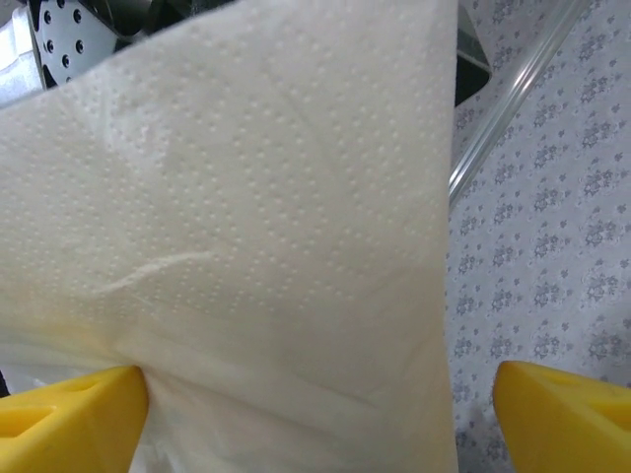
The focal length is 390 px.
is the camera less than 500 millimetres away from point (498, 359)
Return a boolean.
false
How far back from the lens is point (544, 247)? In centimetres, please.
68.0 centimetres
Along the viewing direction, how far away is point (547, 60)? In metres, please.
0.753 metres
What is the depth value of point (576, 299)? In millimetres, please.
615 millimetres
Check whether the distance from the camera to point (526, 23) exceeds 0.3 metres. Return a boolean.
true
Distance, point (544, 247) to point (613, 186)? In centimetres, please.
14.1 centimetres
